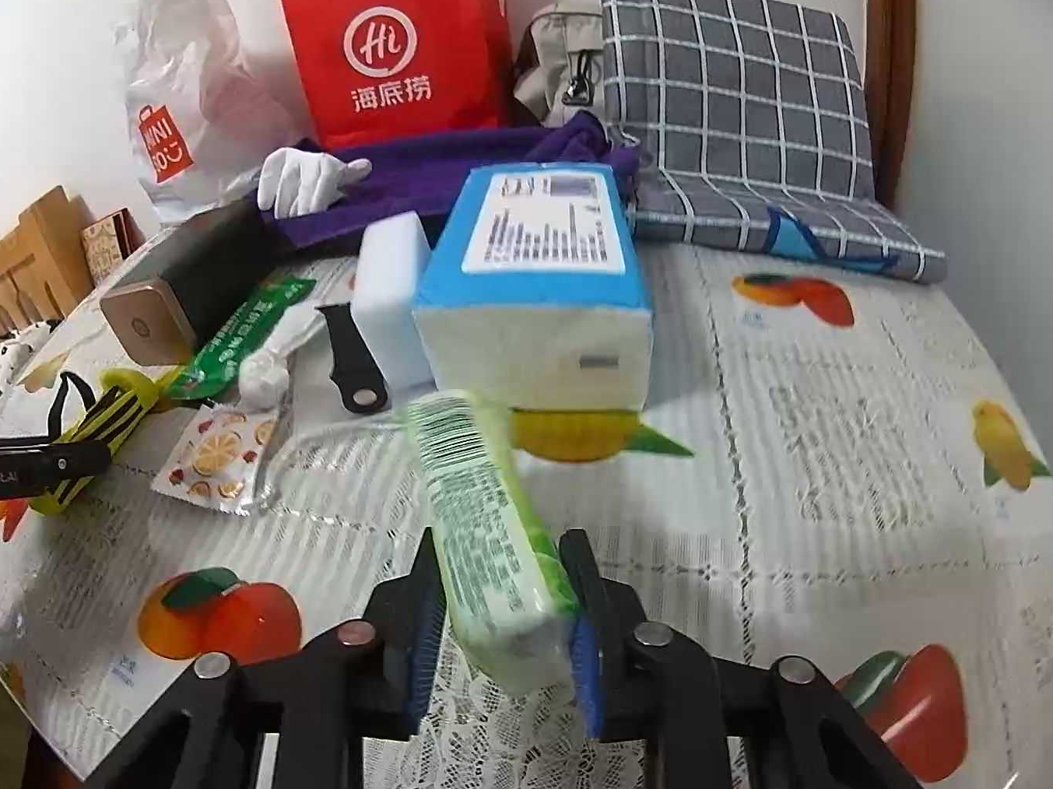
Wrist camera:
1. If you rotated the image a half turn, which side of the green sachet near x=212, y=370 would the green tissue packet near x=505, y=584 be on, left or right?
left
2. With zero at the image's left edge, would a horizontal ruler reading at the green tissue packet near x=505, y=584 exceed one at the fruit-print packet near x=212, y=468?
yes
